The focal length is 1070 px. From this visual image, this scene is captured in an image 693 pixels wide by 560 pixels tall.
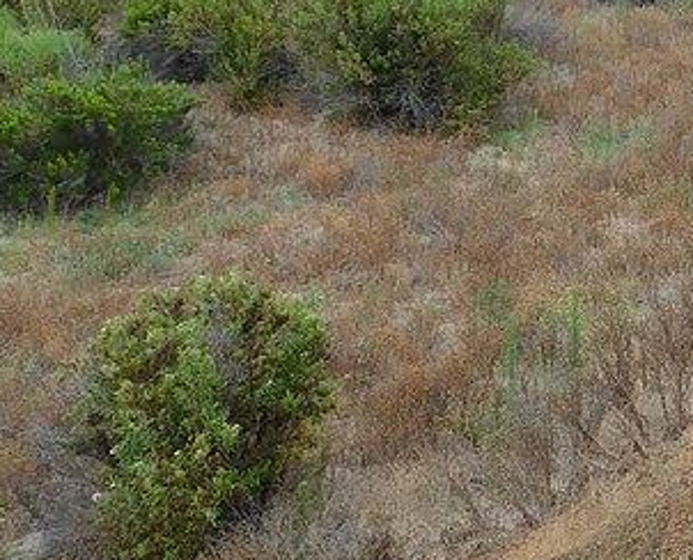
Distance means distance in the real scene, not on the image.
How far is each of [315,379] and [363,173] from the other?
149 inches

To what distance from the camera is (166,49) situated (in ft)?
34.2

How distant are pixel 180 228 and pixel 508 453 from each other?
3635 mm

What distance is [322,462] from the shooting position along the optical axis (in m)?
4.47

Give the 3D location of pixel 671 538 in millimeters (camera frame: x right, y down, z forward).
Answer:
(997, 787, 3328)

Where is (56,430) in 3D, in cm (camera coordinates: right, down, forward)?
(-115, 58, 467)

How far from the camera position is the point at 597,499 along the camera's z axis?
390cm

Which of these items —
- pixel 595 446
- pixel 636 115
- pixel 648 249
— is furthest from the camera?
pixel 636 115

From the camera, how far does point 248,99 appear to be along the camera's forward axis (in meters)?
9.92

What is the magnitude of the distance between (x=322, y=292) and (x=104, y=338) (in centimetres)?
198

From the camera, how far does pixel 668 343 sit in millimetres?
4732

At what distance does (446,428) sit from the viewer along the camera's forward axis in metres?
4.67

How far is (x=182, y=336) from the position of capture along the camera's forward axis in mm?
4217

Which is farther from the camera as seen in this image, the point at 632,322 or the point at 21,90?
the point at 21,90

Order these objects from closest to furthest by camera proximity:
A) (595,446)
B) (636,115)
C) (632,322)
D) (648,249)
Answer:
1. (595,446)
2. (632,322)
3. (648,249)
4. (636,115)

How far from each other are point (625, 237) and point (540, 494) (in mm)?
2831

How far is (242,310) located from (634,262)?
261 centimetres

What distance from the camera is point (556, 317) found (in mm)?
5367

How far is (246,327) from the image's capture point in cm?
445

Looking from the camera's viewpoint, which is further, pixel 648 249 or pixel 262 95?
pixel 262 95

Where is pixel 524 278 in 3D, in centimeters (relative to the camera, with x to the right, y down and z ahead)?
(101, 0, 606)

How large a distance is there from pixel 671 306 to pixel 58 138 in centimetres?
459

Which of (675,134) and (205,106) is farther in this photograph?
(205,106)
